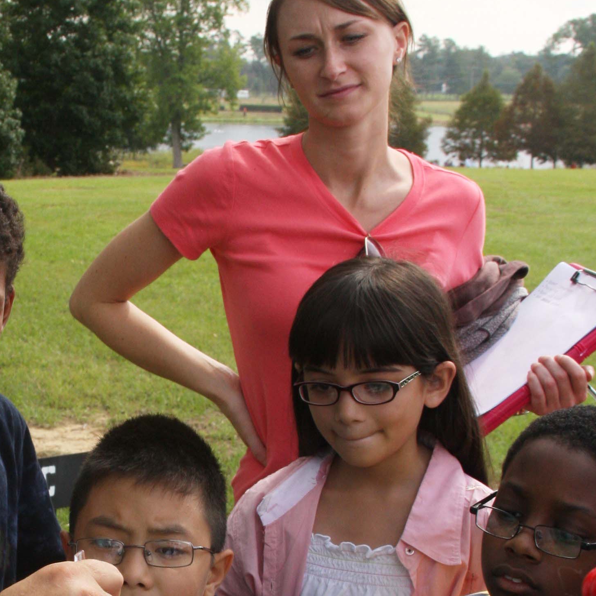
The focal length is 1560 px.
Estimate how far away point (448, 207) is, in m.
1.79
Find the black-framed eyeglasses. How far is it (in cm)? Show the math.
Location: (148, 551)
Edges: (72, 548), (212, 554)
Size in the image = sqrt((212 - 72)^2 + (554 - 548)^2) = 140 px
True size: about 14.3 cm
Depth = focal length * true size / size in the image = 1560 * 14.3 / 140 = 159.3 cm
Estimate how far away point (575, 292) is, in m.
1.83
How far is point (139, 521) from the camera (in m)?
1.60
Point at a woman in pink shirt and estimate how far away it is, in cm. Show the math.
Location: (296, 214)
Edges: (234, 490), (401, 5)
Size in the image = sqrt((401 - 234)^2 + (490 - 5)^2) = 513 px
True size: about 58.9 cm
Depth = focal length * true size / size in the image = 1560 * 58.9 / 513 = 179.1 cm
